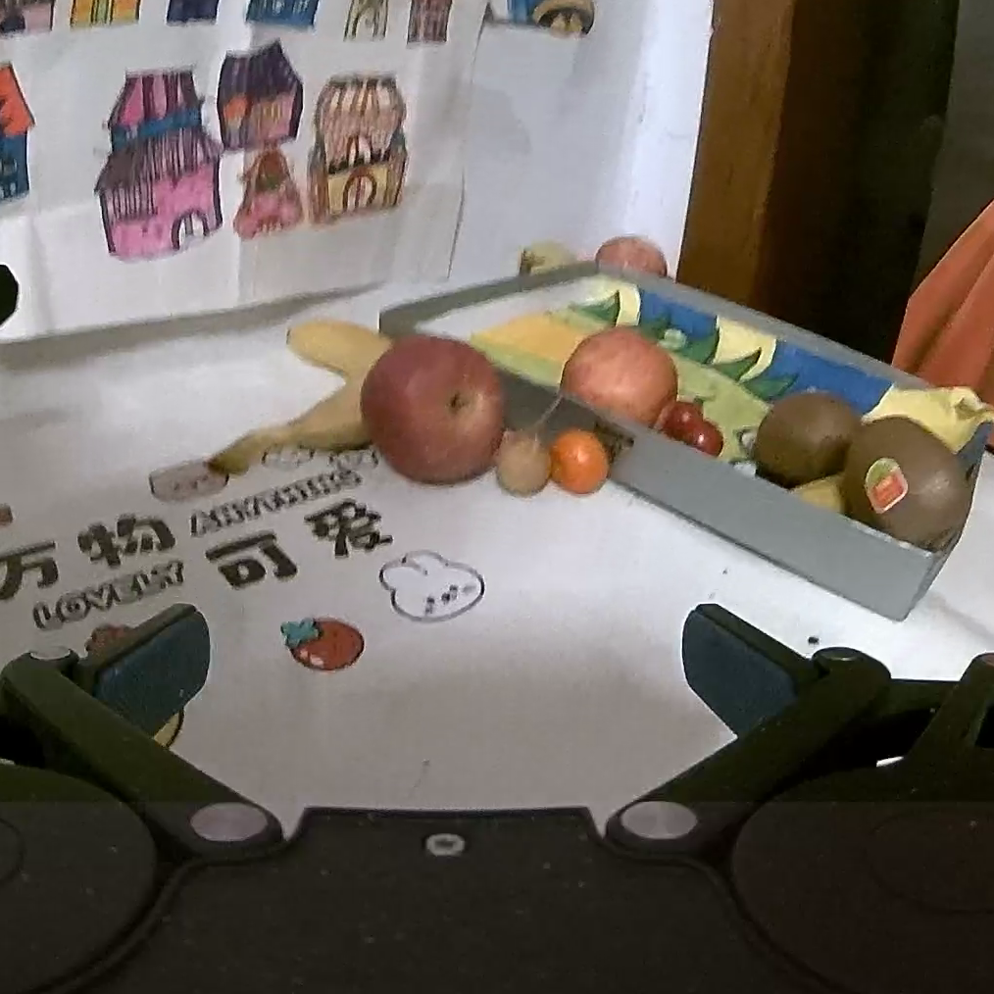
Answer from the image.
Q: To tow the banana toward the nearer side edge of the picture, do you pull it left?
A: Yes.
Q: Would the horizontal pixel coordinate of the centre be larger than that of the tray located at (779, 519)?
A: No.
Q: Which way should a virtual pan shift the view, right or left, so that the banana drifts toward the centre?
A: Left.
Q: Which of the image's two halves, right or left, should you print if you want the part of the tray located at (779, 519) in the print?
A: Right.
